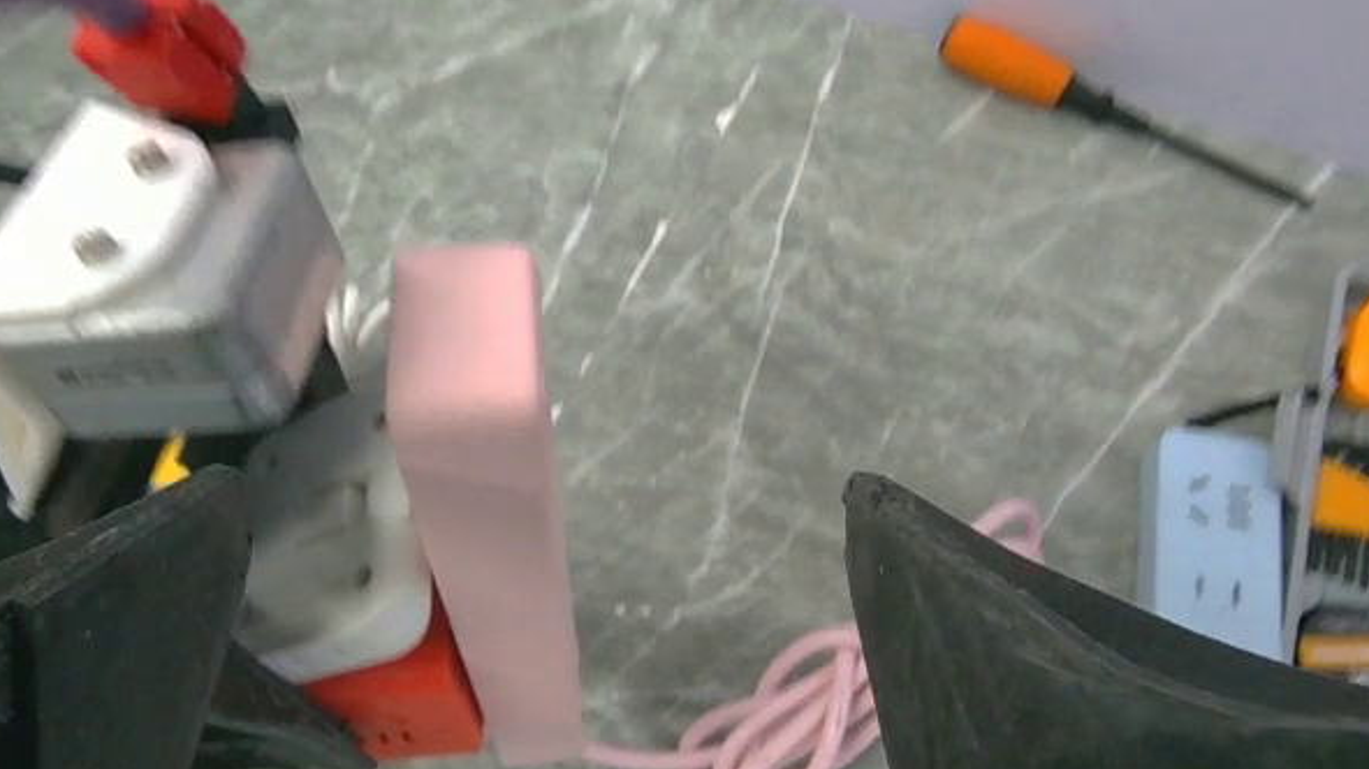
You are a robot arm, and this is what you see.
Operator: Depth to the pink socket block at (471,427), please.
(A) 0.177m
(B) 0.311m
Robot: (A)
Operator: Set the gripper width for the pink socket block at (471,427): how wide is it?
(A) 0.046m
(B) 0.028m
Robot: (B)
